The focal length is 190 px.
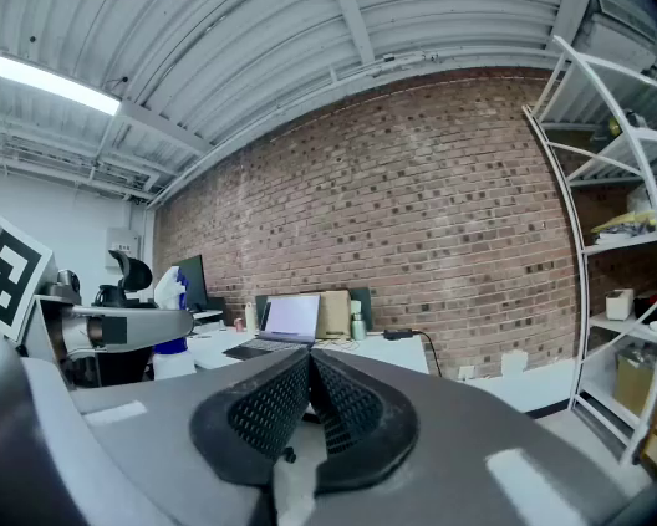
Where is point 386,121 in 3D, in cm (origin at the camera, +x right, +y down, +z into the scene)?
(41.9, -96.8, 107.9)

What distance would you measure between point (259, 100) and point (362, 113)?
994 mm

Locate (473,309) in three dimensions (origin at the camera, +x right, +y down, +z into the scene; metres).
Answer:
(0.809, 0.265, 0.914)

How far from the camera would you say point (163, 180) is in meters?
1.920

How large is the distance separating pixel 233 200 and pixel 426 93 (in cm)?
180.1

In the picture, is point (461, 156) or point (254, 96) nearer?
point (461, 156)

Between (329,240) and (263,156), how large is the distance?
3.272ft

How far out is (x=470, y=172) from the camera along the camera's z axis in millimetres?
912

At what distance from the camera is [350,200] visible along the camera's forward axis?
1171 mm

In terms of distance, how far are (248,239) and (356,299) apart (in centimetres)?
100.6

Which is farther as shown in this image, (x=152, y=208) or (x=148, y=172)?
(x=152, y=208)

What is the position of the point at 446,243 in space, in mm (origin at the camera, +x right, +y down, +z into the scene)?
(665, -104, 976)

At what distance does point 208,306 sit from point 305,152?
1491mm

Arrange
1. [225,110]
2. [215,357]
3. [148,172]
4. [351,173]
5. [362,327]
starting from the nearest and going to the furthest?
[215,357], [362,327], [351,173], [225,110], [148,172]

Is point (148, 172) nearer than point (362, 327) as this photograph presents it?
No

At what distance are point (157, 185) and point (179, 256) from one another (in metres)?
1.256

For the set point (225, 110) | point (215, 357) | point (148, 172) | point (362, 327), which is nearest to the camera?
point (215, 357)

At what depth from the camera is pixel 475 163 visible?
89.8cm

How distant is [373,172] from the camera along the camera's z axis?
111.7 centimetres

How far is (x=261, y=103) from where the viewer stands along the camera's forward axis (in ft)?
4.416

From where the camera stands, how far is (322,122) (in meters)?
1.244

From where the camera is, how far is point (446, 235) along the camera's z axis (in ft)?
3.203

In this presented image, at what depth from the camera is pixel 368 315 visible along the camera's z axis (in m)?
0.987
